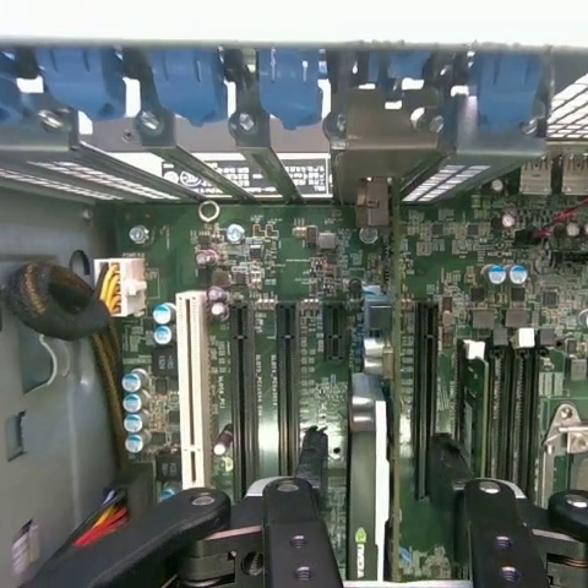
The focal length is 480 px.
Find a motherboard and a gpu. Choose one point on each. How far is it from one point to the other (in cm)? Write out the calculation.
Motherboard: pixel (335, 366), depth: about 21.8 cm
Gpu: pixel (368, 490), depth: about 14.6 cm
Gap across the image: about 3.1 cm
Depth gap = 21.8 - 14.6 = 7.2 cm
Straight-line distance = sqrt(gap across the image^2 + depth gap^2) = sqrt(3.1^2 + 7.2^2) = 7.8 cm
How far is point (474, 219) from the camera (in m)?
0.215
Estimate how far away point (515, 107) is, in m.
0.094
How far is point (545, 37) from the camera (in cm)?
6.4
